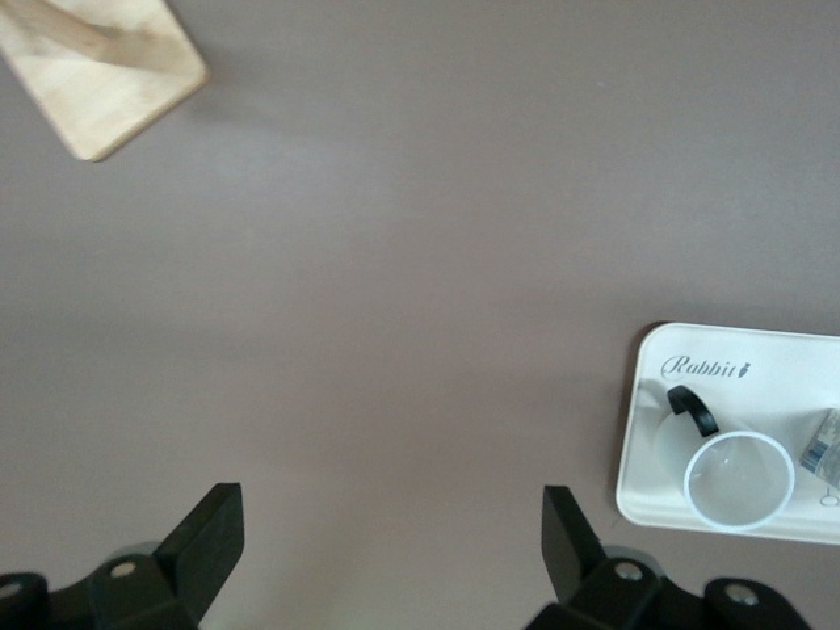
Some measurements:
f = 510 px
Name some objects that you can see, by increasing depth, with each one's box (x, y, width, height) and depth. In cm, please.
- wooden stand: [0, 0, 209, 160]; 48.6 cm
- white mug: [654, 386, 141, 146]; 50.4 cm
- white tray: [617, 323, 223, 220]; 51.4 cm

